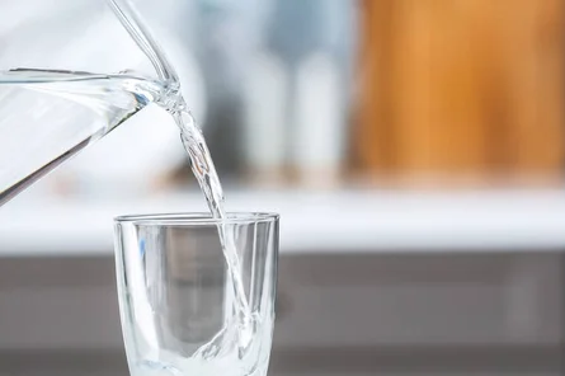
From where this photo was taken, how far away is the surface at (257, 238)?

Approximately 928 millimetres

How far does the drinking glass at (197, 325) sit from the glass rim at (196, 219)?

Approximately 53 millimetres

How far does the surface at (230, 356) sit from the surface at (22, 92)?

Approximately 171 millimetres

The glass rim: more than 2000 millimetres from the lens or not?

Nope

How far into the scene is the drinking glass at (197, 325), counting from the camera?

Approximately 917 millimetres

